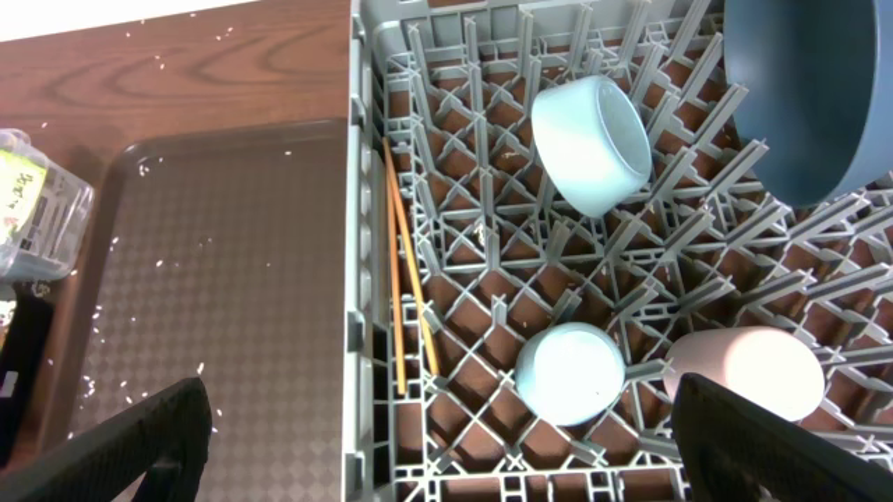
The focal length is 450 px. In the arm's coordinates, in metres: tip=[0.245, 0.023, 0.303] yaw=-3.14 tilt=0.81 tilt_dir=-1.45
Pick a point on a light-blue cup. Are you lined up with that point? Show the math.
Light-blue cup: at (568, 368)
Going straight down, the gripper lands at: (486, 423)
Offset right in the picture ≈ 0.056 m
Offset up in the picture ≈ 0.033 m
Picture right, in the arm's axes = (cos(yaw), sin(yaw)) = (cos(-3.14), sin(-3.14)) = (-1.000, -0.002)
Picture up, in the arm's axes = (-sin(yaw), cos(yaw)) = (0.002, -1.000)
Move = offset right · picture right + offset up · picture up = 0.056 · (-1.000, -0.002) + 0.033 · (0.002, -1.000) = (-0.056, -0.033) m
New position = tip + move = (0.245, 0.023) + (-0.056, -0.033) = (0.189, -0.010) m
Distance to move = √((-0.056)² + (-0.033)²) = 0.065 m
Lined up (within 0.02 m)? 0.065 ≥ 0.02, so no
